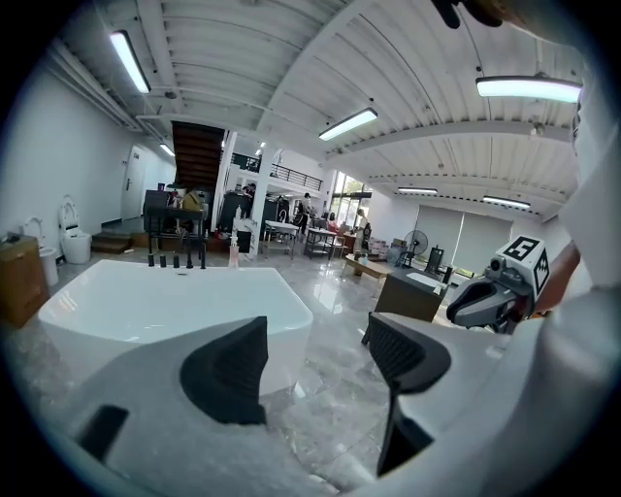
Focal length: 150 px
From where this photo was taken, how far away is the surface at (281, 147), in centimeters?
Around 299.0 centimeters.

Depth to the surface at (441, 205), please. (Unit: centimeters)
Around 414.7 centimeters.

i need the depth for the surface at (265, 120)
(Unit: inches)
Around 83.6 inches.

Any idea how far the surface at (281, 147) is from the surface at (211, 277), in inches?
Around 129.4 inches.

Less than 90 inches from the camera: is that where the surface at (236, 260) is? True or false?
True.

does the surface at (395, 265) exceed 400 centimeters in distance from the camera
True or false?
True.

